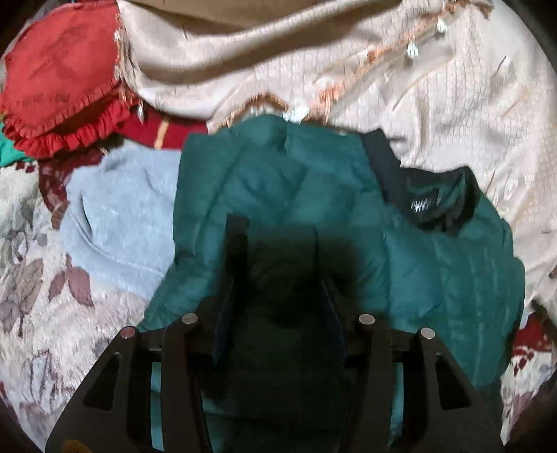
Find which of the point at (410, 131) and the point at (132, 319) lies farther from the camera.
point at (410, 131)

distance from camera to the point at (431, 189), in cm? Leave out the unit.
18.9

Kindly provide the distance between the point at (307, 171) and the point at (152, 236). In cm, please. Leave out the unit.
15.7

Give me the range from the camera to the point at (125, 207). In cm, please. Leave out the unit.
17.9

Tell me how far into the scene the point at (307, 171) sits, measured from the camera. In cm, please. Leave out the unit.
18.5

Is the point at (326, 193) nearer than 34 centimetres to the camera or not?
Yep.

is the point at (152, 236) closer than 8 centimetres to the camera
Nope.

